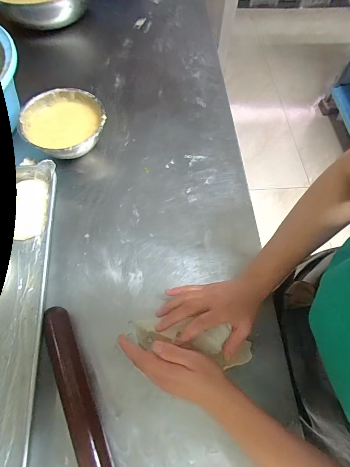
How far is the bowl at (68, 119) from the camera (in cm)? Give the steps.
Edge pixels: (18, 119), (106, 119)
Physical size ≈ 18.4 cm
Size in pixels = 106 − 18 = 88 px
Focal length ≈ 280 px
Depth = focal length × physical size / size in pixels = 280 × 18.4 / 88 = 58.5 cm
